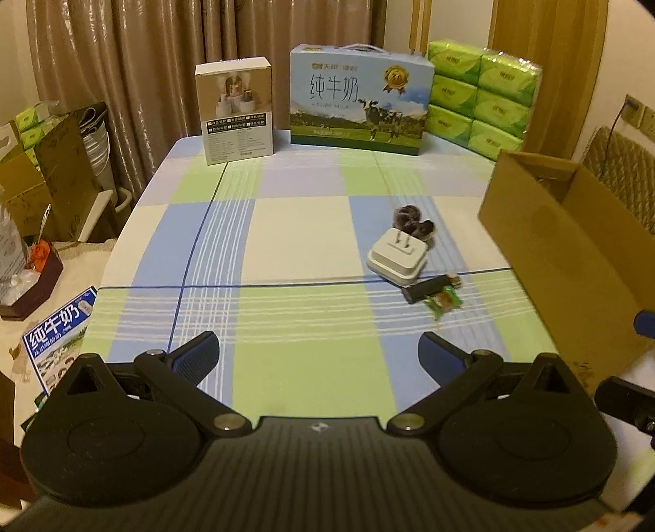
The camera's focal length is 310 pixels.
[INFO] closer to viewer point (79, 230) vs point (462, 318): point (462, 318)
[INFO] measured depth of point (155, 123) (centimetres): 124.8
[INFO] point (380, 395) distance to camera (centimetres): 25.4
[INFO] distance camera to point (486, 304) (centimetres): 33.1
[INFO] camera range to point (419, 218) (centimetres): 39.6
